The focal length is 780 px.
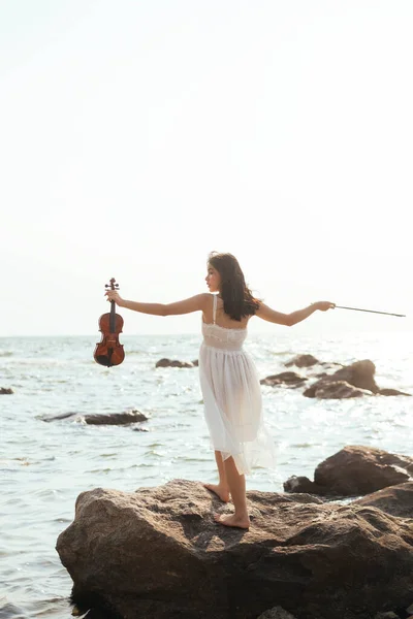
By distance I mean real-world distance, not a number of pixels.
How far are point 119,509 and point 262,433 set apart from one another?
1.31 metres

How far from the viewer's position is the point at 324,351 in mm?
71938

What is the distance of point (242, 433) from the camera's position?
6.06 meters

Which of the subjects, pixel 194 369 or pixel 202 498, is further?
pixel 194 369

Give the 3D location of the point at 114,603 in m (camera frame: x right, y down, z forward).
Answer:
(-0.69, 2.20, 5.82)

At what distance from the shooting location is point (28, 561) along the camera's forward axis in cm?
724

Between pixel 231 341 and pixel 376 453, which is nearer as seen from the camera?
pixel 231 341

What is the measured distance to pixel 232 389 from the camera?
6.04m

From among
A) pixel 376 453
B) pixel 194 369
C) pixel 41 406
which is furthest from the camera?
pixel 194 369

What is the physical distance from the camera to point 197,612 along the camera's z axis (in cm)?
563

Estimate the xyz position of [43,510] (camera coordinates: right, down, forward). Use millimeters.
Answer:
(-1873, 2313, 8945)

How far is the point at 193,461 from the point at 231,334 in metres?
6.60

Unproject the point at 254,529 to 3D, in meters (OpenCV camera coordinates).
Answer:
(0.37, 1.69, 5.97)

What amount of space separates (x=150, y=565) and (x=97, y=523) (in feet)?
1.75

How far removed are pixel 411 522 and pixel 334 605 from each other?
1.10 m

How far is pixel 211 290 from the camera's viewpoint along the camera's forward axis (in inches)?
239

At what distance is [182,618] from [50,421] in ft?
39.4

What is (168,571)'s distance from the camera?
5598 millimetres

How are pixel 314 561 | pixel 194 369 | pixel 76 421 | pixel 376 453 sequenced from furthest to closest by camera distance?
pixel 194 369 > pixel 76 421 > pixel 376 453 > pixel 314 561

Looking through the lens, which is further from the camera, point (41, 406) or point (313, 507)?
point (41, 406)

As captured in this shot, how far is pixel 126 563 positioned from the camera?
5668 millimetres

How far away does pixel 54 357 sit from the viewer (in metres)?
59.8

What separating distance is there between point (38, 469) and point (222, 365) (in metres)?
6.13
